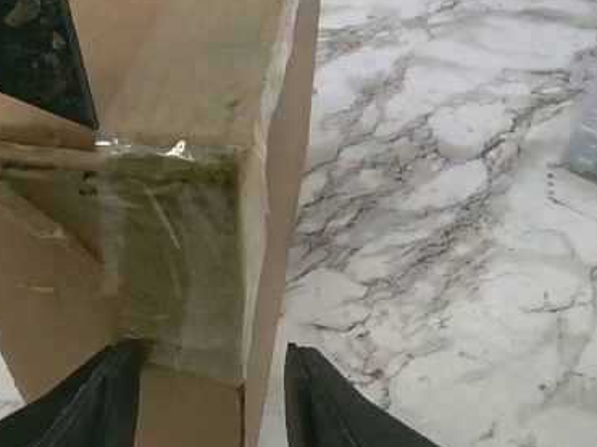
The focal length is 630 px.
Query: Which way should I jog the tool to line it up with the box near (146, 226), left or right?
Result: Left, as far as I can tell.
